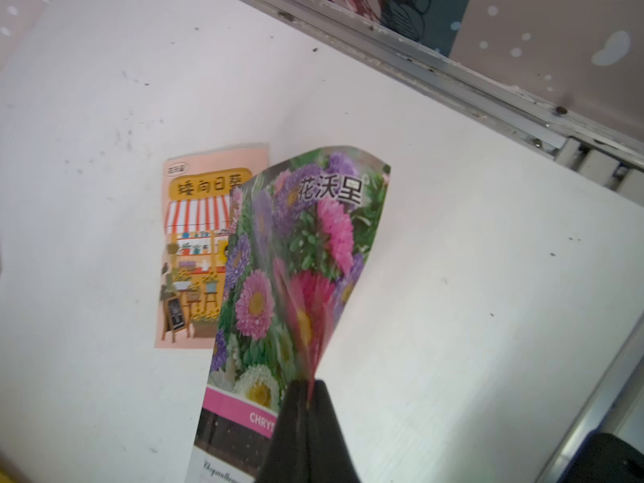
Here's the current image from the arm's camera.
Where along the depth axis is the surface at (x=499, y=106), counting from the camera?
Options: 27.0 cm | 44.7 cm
27.0 cm
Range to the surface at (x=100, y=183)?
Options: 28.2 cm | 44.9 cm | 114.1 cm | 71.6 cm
28.2 cm
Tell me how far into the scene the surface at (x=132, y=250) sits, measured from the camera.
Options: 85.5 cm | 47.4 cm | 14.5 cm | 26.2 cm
26.2 cm
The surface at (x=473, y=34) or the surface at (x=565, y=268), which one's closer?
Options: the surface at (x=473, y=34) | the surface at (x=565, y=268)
the surface at (x=565, y=268)
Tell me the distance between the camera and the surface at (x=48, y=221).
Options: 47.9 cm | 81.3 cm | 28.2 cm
28.2 cm
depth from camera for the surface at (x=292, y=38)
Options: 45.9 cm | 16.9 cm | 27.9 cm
27.9 cm
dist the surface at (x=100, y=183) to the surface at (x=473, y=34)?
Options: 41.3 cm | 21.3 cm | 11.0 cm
41.3 cm
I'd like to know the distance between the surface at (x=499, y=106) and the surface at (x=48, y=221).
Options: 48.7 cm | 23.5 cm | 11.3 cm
48.7 cm
